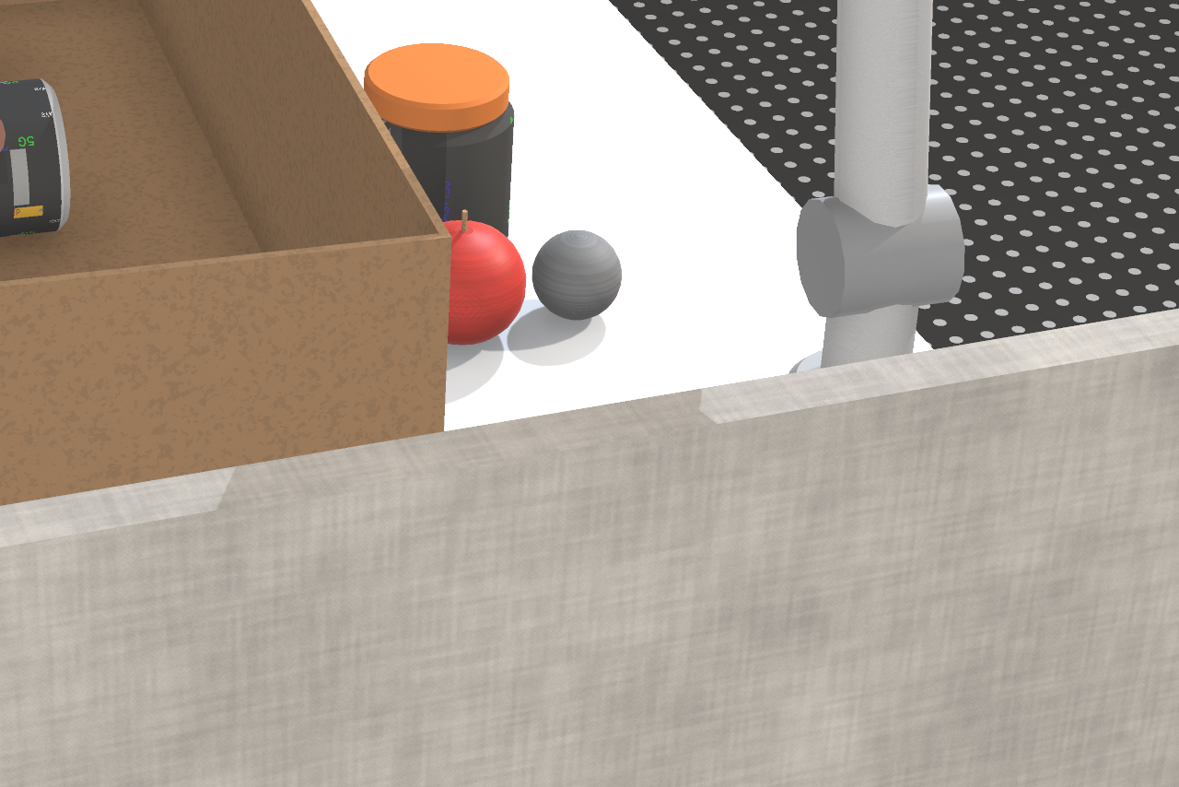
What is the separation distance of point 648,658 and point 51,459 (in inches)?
13.45

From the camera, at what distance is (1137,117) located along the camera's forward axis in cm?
381.4

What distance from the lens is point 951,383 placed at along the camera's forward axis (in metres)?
0.996

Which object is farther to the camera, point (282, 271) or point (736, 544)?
point (282, 271)

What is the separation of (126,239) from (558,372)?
235 millimetres

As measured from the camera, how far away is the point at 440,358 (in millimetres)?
1290

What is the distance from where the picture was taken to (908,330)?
142.1 cm

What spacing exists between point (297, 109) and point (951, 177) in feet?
7.400

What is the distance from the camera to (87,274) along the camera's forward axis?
1221 mm

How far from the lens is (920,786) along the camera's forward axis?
3.554ft

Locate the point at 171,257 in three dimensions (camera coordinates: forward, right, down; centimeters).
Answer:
(157.3, -20.2, -6.6)

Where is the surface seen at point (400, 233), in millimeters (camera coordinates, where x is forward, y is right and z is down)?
(1321, -77, -65)

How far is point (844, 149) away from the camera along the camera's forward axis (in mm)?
1388

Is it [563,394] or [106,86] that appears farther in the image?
[106,86]

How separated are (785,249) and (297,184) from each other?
0.268 metres

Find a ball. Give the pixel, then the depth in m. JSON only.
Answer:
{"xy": [577, 275], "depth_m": 1.522}

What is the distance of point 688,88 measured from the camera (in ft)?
5.802

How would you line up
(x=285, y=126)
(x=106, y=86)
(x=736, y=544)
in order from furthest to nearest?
1. (x=106, y=86)
2. (x=285, y=126)
3. (x=736, y=544)
